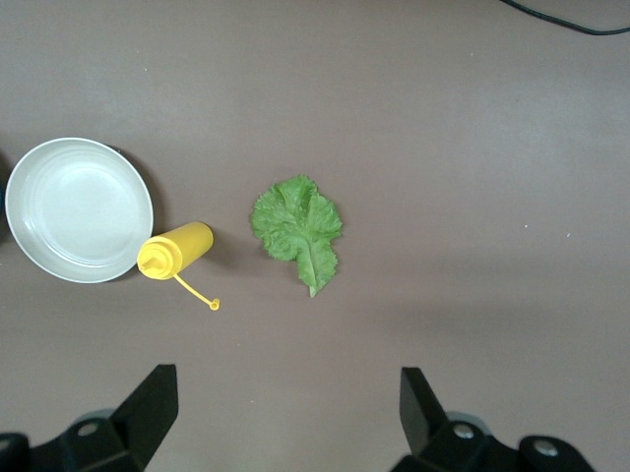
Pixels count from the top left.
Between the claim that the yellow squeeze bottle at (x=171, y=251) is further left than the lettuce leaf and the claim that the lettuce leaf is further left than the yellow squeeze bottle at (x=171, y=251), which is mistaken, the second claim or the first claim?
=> The second claim.
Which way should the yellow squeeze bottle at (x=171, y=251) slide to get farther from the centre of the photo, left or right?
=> Left.
